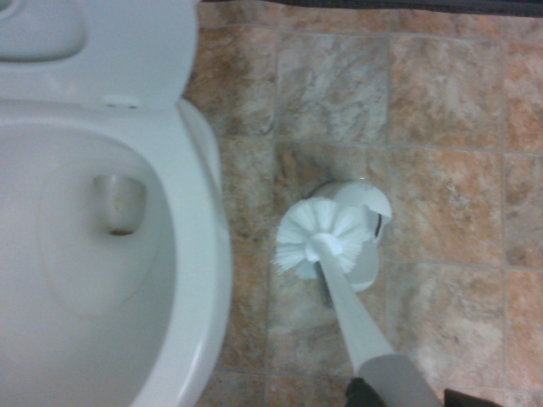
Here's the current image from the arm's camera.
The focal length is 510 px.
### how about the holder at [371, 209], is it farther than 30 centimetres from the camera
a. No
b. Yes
b

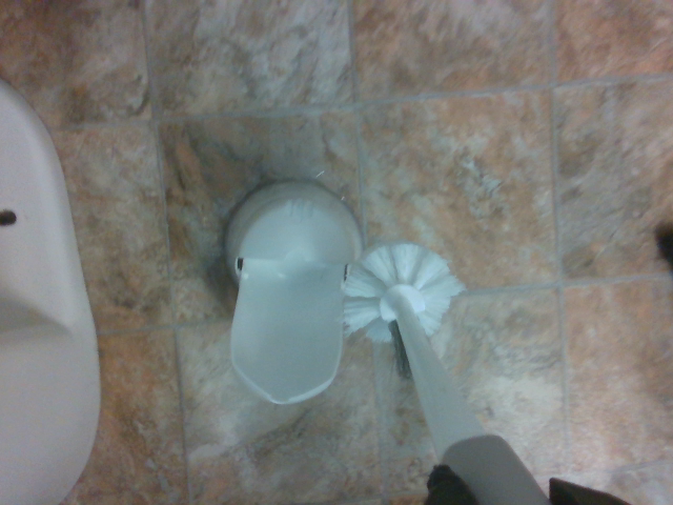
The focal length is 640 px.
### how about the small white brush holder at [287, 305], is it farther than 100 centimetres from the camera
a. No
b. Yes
a

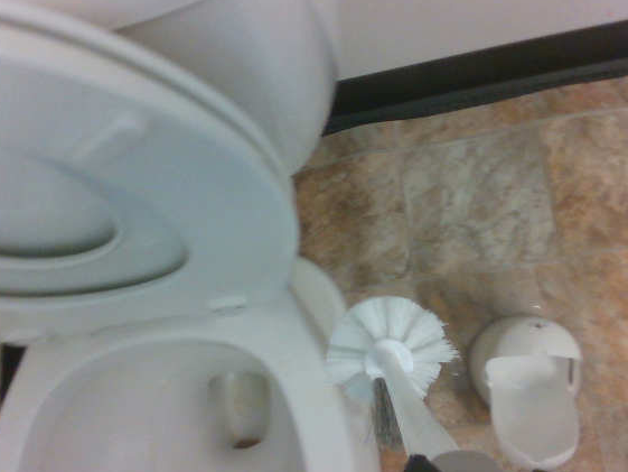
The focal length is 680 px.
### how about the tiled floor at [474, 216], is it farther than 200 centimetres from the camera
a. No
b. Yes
a

